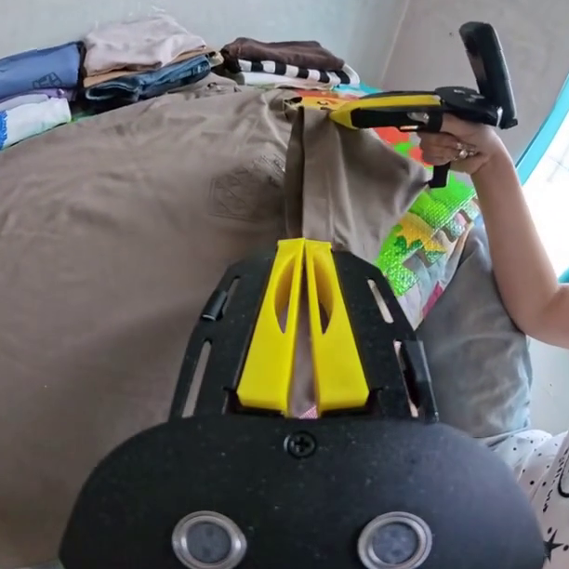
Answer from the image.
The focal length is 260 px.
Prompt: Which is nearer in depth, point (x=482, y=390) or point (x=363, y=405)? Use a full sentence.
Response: Between point (x=482, y=390) and point (x=363, y=405), the one that comes first in depth is point (x=363, y=405).

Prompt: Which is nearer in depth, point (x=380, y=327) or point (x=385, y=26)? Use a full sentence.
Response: Between point (x=380, y=327) and point (x=385, y=26), the one that comes first in depth is point (x=380, y=327).

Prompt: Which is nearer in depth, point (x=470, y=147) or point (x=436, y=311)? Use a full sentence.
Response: Between point (x=470, y=147) and point (x=436, y=311), the one that comes first in depth is point (x=470, y=147).

